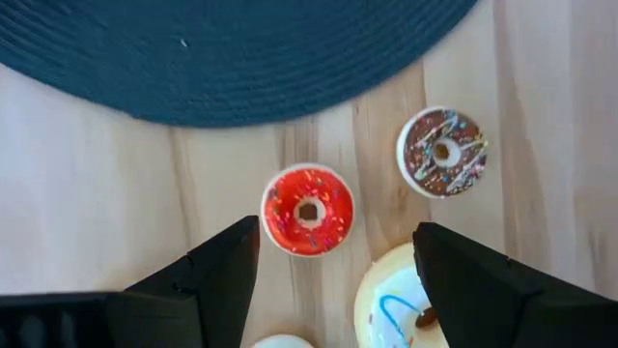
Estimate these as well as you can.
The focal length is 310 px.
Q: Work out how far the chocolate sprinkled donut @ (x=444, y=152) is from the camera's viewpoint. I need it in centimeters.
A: 17.0 centimeters.
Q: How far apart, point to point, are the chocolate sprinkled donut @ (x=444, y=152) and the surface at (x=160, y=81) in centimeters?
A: 15.5 centimeters.
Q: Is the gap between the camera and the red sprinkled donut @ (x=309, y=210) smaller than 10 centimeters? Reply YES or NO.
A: NO.
